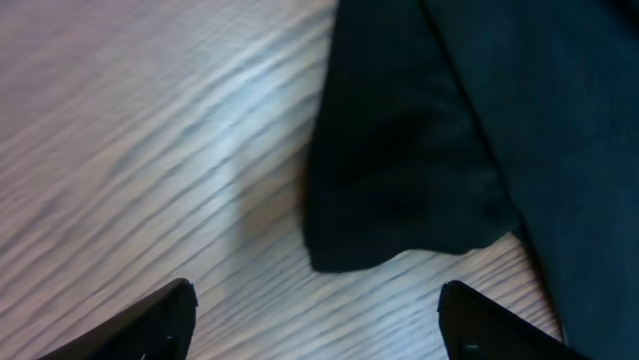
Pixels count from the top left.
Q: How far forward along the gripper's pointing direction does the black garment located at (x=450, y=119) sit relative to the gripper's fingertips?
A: approx. 8.2 cm
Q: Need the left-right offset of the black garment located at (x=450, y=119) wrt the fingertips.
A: right 6.4 cm
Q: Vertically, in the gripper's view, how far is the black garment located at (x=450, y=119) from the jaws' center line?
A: up 3.2 cm
